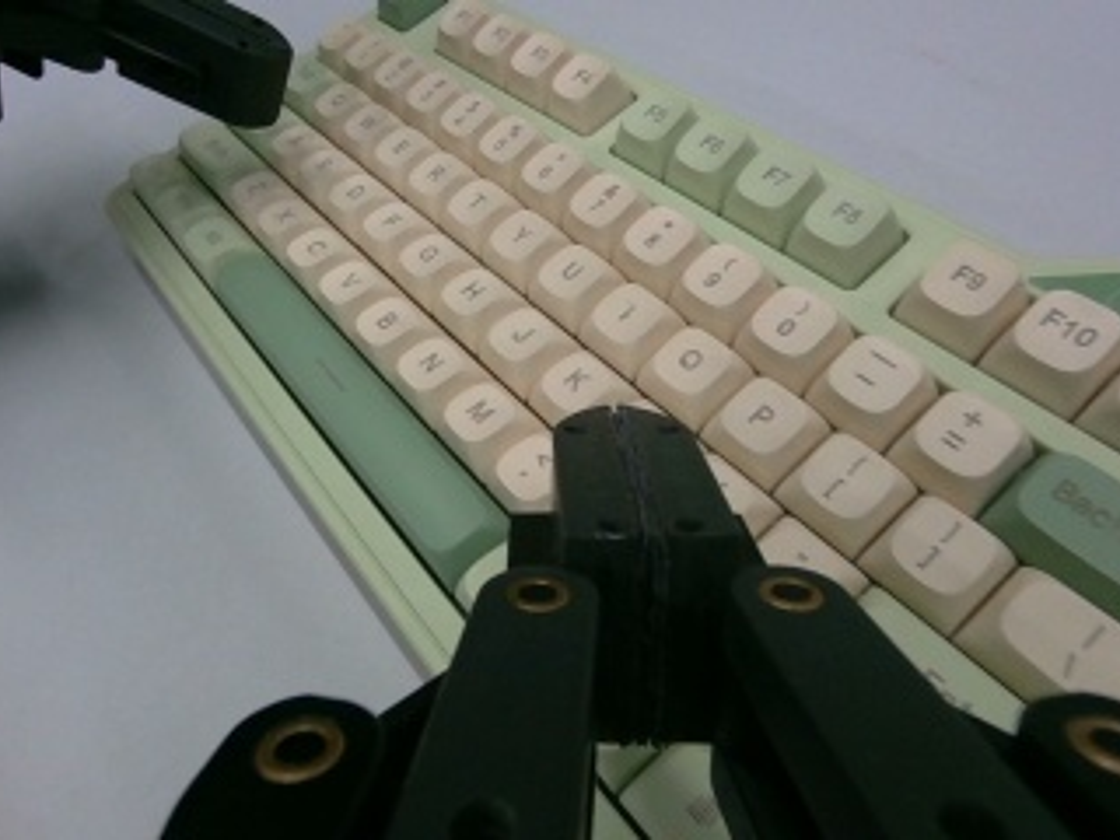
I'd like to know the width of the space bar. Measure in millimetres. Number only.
17

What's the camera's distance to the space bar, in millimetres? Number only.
151

